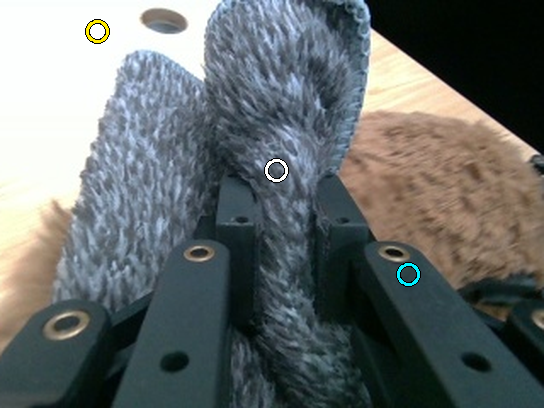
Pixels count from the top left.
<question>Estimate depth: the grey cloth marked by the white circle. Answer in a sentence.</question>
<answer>The range from the camera to the grey cloth marked by the white circle is 9.7 cm.</answer>
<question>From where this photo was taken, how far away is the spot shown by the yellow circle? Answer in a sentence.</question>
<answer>In camera coordinates, the spot shown by the yellow circle has a depth of 34.3 cm.</answer>
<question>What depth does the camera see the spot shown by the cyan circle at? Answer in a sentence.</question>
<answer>The range from the camera to the spot shown by the cyan circle is 7.2 cm.</answer>
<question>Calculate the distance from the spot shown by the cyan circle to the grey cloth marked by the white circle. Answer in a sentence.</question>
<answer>The estimated distance from the grey cloth marked by the white circle to the spot shown by the cyan circle is 4.2 cm.</answer>
